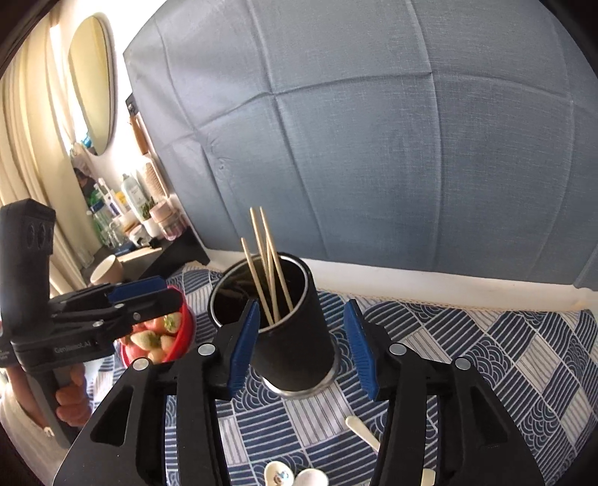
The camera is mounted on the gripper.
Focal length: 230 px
### How much distance separates the camera from the point at 387,227? Reply in plain English.
The distance between the camera and the point at 387,227 comes out to 33.0 centimetres.

### If I'm looking through this camera, how far away is the point at 135,145? Reply in plain English.
By my estimate, the point at 135,145 is 45.5 centimetres from the camera.

### Give the depth of the point at 455,163 relative to the camera. Reply in plain English.
Along the camera's viewing axis, the point at 455,163 is 21.9 centimetres out.

### Estimate the true distance between the point at 387,227 and the point at 363,57. Reply in plain English.
The distance separating the point at 387,227 and the point at 363,57 is roughly 24.4 centimetres.

### Work out how far the point at 321,86 is from the camera's viewpoint. Reply in plain English.
Along the camera's viewing axis, the point at 321,86 is 23.3 centimetres out.

### What is the distance between the point at 442,348 and the point at 455,163, measured point to point? Reply in plain English.
The distance separating the point at 442,348 and the point at 455,163 is roughly 24.6 centimetres.

### how far between the point at 135,145 and the point at 298,334
Reply in plain English.
The estimated distance from the point at 298,334 to the point at 135,145 is 61.8 centimetres.

### Is the point at 442,348 set back farther from the camera than the point at 363,57?
yes

